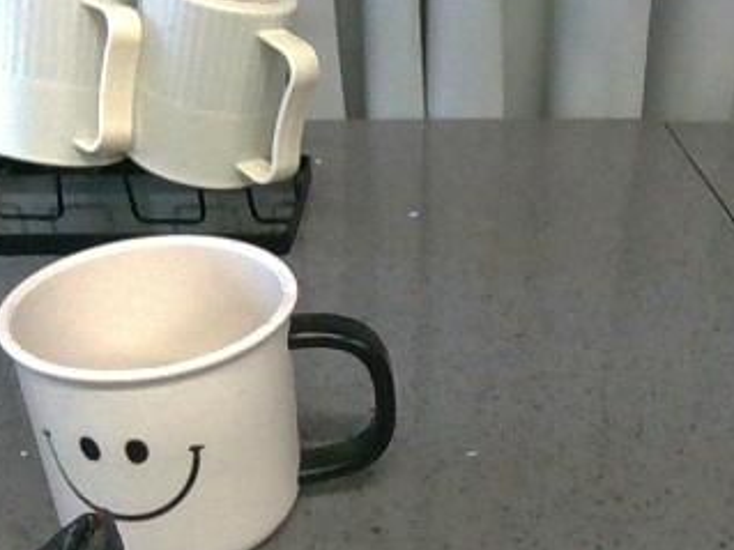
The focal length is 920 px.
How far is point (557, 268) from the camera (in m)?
0.503
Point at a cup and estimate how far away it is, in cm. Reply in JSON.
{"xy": [150, 346], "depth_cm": 34.5}
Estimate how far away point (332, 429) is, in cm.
37.8
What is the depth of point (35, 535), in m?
0.325
